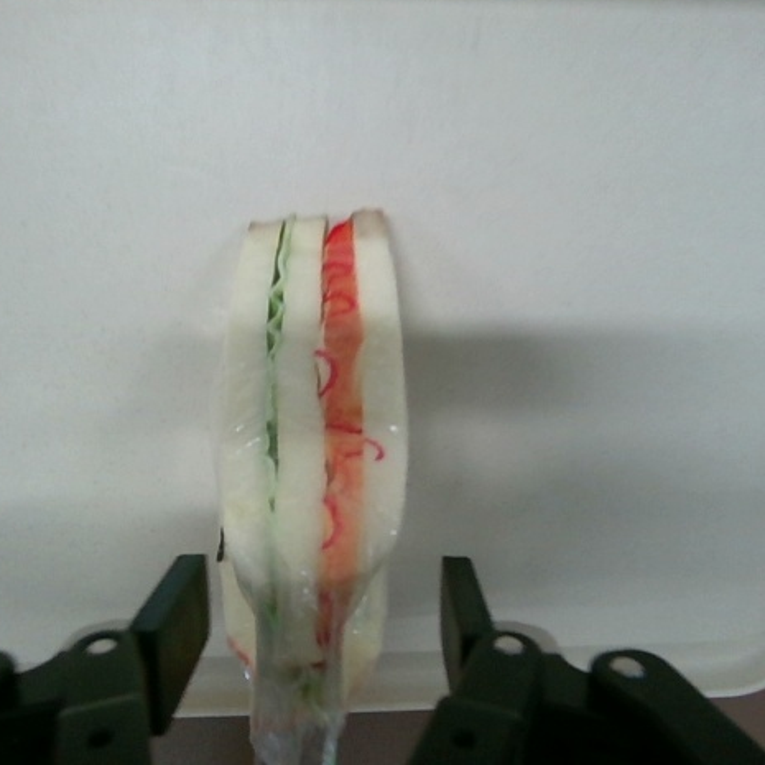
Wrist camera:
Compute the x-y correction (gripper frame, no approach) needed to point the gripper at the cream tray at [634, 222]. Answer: 0.102 meters right / 0.096 meters up
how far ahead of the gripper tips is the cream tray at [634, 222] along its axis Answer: 0.073 meters
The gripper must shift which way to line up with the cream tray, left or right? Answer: right
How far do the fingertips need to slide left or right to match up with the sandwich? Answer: 0.003 meters left
